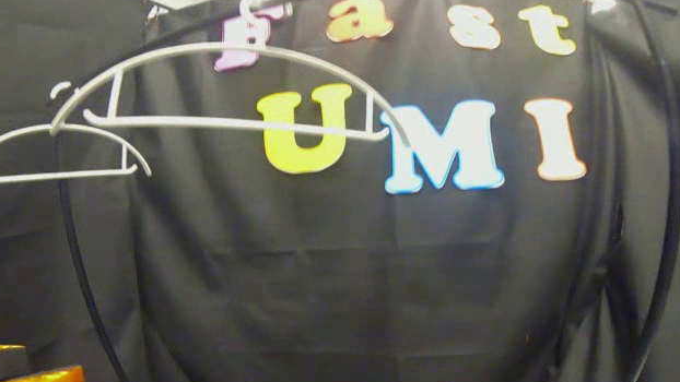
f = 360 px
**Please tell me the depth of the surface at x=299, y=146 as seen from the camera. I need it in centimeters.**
105.8

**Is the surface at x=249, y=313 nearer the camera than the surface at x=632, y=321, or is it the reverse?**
surface at x=632, y=321

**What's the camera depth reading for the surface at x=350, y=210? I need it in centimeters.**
102.7

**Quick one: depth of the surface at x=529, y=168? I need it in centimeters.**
93.5

